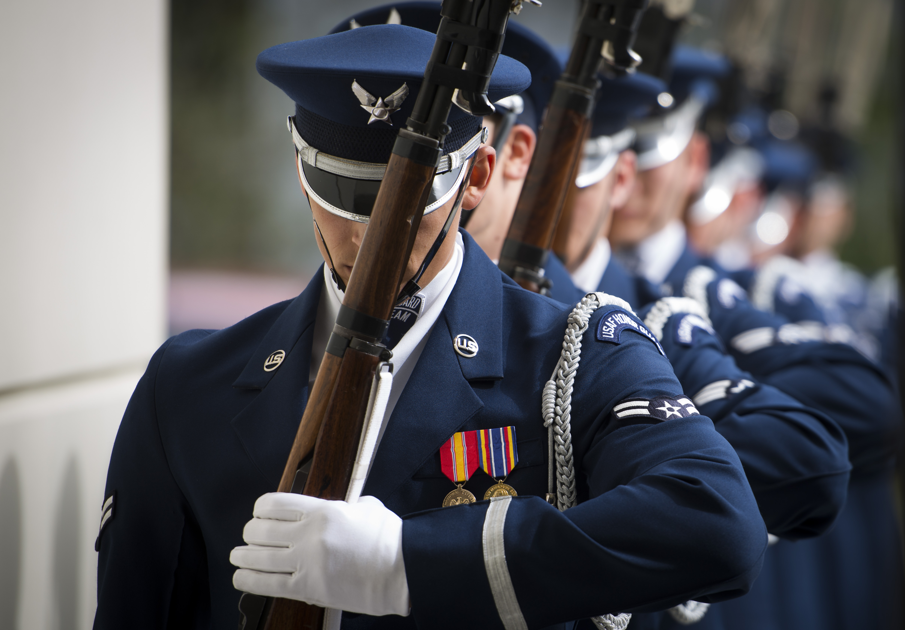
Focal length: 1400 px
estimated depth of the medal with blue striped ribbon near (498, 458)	1450 mm
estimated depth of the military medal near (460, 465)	1444 mm
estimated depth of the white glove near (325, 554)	1311 mm
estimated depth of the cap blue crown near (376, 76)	1380 mm
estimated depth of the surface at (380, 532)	1332 mm
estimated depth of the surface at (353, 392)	1369 mm
